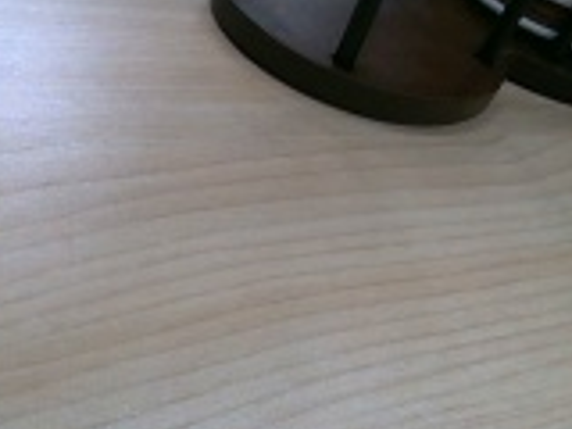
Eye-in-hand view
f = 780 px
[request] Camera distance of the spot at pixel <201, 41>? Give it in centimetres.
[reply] The depth is 25.3 cm.
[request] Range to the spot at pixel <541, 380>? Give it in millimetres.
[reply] About 192 mm from the camera.
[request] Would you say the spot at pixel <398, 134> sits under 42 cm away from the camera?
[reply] yes
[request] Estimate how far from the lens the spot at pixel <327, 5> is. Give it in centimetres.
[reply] Close to 27.8 cm.
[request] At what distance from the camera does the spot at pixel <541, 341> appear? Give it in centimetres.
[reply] About 20.3 cm.
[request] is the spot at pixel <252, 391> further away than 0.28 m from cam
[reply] no
